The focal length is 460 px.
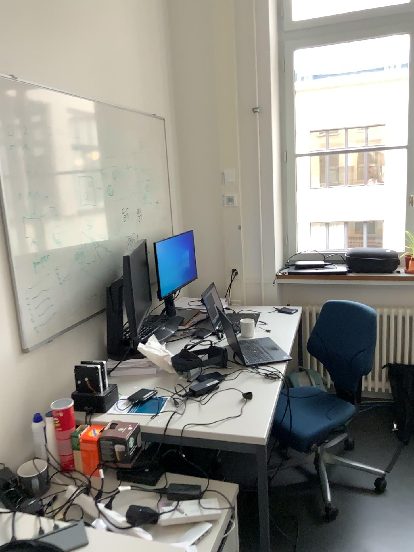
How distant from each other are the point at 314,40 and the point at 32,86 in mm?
2094

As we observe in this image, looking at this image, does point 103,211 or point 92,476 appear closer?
point 92,476

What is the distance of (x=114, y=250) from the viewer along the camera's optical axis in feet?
7.79

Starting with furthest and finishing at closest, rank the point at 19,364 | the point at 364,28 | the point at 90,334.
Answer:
1. the point at 364,28
2. the point at 90,334
3. the point at 19,364

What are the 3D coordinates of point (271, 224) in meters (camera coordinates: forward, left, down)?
(3.13, -0.45, -0.31)

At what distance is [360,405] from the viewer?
322 centimetres

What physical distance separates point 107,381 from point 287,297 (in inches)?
67.6

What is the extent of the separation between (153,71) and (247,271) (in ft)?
4.69

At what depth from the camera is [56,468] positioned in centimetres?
166

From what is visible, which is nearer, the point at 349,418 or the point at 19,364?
the point at 19,364

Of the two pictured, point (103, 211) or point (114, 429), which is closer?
point (114, 429)

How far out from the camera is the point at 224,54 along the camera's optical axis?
3004mm

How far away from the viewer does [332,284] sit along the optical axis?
10.5ft

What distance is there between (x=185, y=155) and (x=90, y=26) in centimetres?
120

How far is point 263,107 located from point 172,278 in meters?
1.28

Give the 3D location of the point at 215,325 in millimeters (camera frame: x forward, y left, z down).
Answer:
(2729, -57, 332)

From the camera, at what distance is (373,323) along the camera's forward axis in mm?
2445

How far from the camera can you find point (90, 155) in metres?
2.14

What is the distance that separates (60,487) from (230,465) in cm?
127

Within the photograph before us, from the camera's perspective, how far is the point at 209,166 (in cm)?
318

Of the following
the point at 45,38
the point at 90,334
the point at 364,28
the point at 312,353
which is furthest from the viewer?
the point at 364,28

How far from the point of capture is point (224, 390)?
6.21 feet

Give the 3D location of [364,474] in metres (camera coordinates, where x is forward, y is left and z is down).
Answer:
(2.37, -0.82, 1.06)
